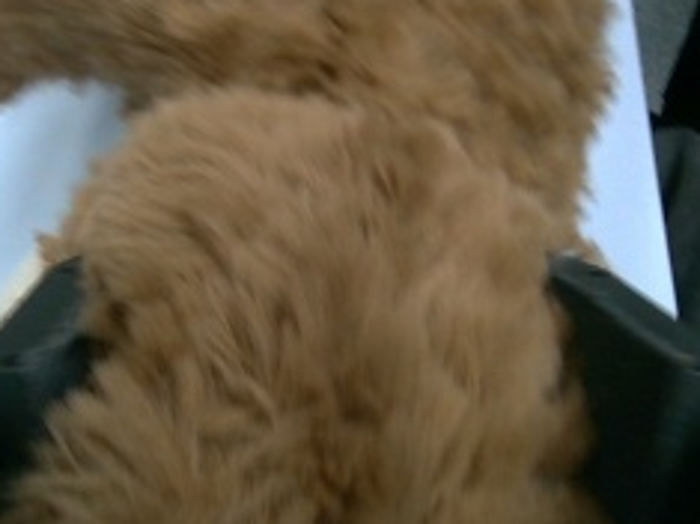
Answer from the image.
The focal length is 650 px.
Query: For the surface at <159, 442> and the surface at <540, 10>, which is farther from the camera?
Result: surface at <540, 10>
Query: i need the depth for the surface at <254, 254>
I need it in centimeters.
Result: 8
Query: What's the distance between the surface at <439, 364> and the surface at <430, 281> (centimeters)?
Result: 1
